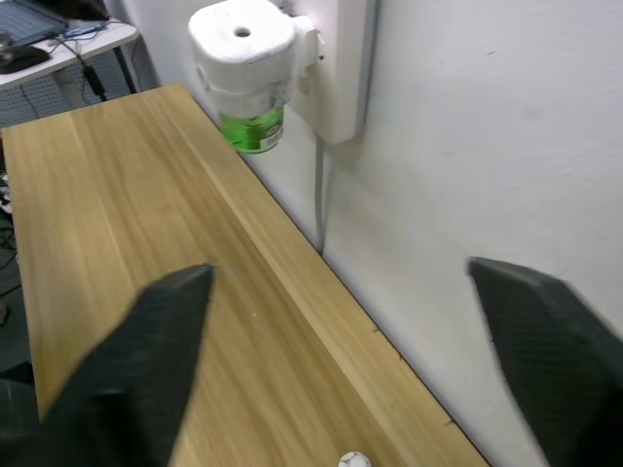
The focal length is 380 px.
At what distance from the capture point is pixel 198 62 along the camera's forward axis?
0.201 meters

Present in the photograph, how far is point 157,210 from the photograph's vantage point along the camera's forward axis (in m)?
0.458

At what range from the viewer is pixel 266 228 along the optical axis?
44.1cm

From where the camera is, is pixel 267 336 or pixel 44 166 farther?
pixel 44 166

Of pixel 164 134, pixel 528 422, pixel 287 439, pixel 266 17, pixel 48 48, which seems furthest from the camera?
pixel 48 48

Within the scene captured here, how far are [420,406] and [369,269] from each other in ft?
0.430

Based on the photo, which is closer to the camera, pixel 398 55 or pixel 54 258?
pixel 398 55

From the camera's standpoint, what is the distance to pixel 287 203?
47.8cm

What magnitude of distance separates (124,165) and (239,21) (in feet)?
1.267

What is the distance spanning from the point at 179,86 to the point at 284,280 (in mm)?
468

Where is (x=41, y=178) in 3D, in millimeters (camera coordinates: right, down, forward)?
(-362, -74, 500)

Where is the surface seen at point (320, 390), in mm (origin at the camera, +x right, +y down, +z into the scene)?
(7, 136, 328)

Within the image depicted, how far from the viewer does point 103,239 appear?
42.9cm

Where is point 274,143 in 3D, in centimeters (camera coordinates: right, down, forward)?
(-2.6, -6.0, 25.4)

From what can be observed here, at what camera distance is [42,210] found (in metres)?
0.460

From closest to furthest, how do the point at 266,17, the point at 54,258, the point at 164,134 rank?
the point at 266,17
the point at 54,258
the point at 164,134

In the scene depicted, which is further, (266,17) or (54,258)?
(54,258)

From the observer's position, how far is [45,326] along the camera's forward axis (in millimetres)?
364

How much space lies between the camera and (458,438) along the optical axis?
31.0 cm

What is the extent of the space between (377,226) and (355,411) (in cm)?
15.8

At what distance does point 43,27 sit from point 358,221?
3.279ft

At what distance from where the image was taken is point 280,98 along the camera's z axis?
0.220 meters

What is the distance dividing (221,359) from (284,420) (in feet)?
0.257
